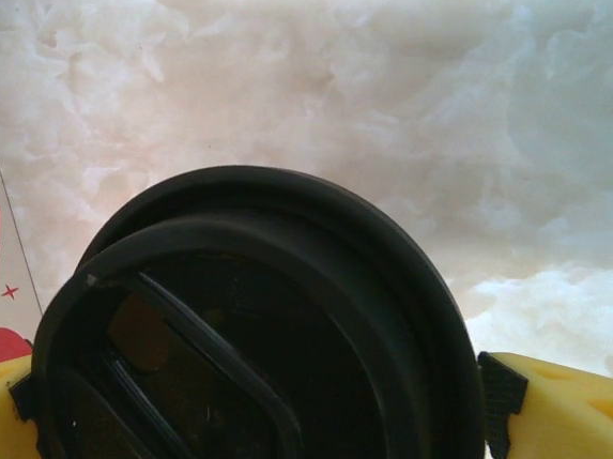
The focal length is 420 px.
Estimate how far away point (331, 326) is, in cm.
7.4
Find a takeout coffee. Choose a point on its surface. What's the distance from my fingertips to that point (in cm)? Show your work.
Where the fingertips would meet: at (273, 374), depth ≈ 9.3 cm
Takeout coffee: at (250, 329), depth ≈ 7.8 cm
Ahead = object depth - fingertip depth = 7.8 - 9.3 = -1.5 cm
Right of the fingertips ≈ -0.4 cm
Down from the fingertips ≈ -1.4 cm
Distance = sqrt(ahead^2 + right^2 + down^2) = sqrt((-1.5)^2 + (-0.4)^2 + (-1.4)^2) = 2.1 cm
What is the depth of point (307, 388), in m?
0.08
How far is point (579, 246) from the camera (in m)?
0.17
